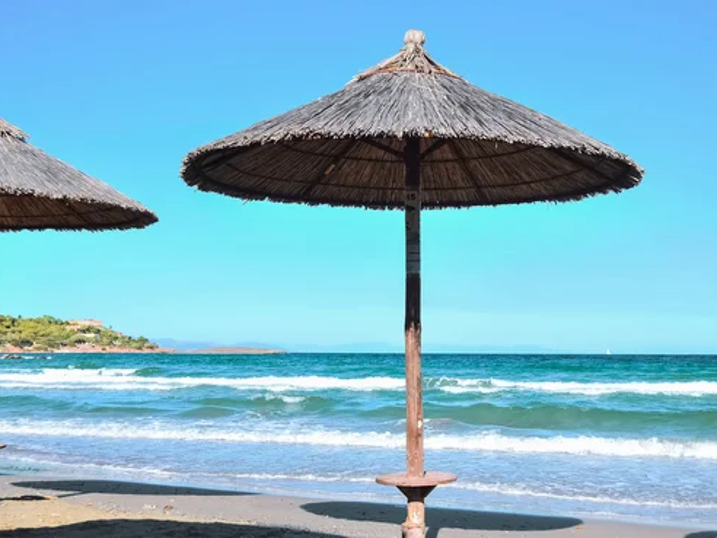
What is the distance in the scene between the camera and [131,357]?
216 ft

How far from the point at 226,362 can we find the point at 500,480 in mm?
49445

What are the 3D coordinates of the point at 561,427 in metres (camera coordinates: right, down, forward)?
(3.82, 2.98, 16.14)

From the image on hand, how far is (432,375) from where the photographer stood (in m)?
37.6

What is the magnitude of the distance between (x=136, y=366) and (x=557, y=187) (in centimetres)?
4717

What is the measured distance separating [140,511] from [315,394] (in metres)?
16.5

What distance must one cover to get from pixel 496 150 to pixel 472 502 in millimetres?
4091

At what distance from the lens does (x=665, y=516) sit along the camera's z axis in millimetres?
8017

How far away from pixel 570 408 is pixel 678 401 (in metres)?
4.99

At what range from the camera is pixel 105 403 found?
21415mm

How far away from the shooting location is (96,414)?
1847cm

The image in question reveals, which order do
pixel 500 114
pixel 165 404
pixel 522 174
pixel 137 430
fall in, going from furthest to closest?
1. pixel 165 404
2. pixel 137 430
3. pixel 522 174
4. pixel 500 114

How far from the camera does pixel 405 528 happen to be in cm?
526

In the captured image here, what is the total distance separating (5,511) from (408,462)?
4166 mm

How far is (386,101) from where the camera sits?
192 inches

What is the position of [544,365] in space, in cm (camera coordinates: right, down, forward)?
(1014, 525, 4693)

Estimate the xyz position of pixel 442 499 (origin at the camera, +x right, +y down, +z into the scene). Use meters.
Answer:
(0.87, 2.38, 8.89)

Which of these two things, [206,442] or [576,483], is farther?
[206,442]

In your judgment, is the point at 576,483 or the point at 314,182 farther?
the point at 576,483

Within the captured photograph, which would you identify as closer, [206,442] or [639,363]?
[206,442]

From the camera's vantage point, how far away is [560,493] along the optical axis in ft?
30.2

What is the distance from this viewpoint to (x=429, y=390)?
26145 mm

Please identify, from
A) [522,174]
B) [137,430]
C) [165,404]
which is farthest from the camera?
[165,404]
